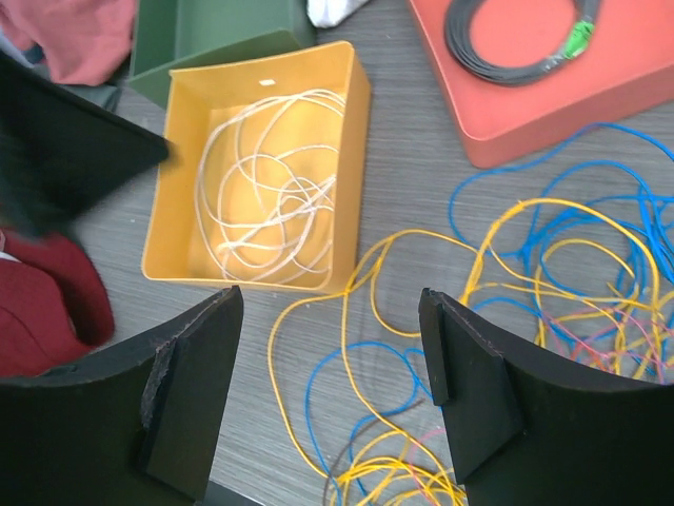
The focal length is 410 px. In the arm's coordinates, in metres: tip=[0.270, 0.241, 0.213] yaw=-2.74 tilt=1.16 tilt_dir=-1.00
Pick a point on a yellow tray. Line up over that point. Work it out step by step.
Yellow tray: pixel (209, 95)
Spot straight below the gripper: (426, 332)
Gap right in the image ≈ -0.198 m
Gap up in the image ≈ 0.235 m
Image right, in the arm's axes = (cos(yaw), sin(yaw)) = (cos(-2.74), sin(-2.74)) = (-0.920, -0.391)
Image up, in the arm's axes = (-sin(yaw), cos(yaw)) = (0.391, -0.920)
Move = gap right * image right + gap up * image up = -0.198 * (-0.920, -0.391) + 0.235 * (0.391, -0.920) = (0.274, -0.139) m
New position = tip + move = (0.270, 0.241) + (0.274, -0.139) = (0.544, 0.102) m
Length of the move = sqrt(0.274^2 + (-0.139)^2) = 0.307 m
Already lined up (within 0.02 m)? 0.307 >= 0.02, so no
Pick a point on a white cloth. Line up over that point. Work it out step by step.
White cloth: pixel (323, 16)
Spot straight below the gripper: (426, 332)
Gap right in the image ≈ -0.076 m
Gap up in the image ≈ 0.295 m
Image right, in the arm's axes = (cos(yaw), sin(yaw)) = (cos(-2.74), sin(-2.74)) = (-0.920, -0.391)
Image up, in the arm's axes = (-sin(yaw), cos(yaw)) = (0.391, -0.920)
Move = gap right * image right + gap up * image up = -0.076 * (-0.920, -0.391) + 0.295 * (0.391, -0.920) = (0.185, -0.242) m
New position = tip + move = (0.270, 0.241) + (0.185, -0.242) = (0.455, -0.001) m
Length of the move = sqrt(0.185^2 + (-0.242)^2) = 0.305 m
Already lined up (within 0.02 m)? 0.305 >= 0.02, so no
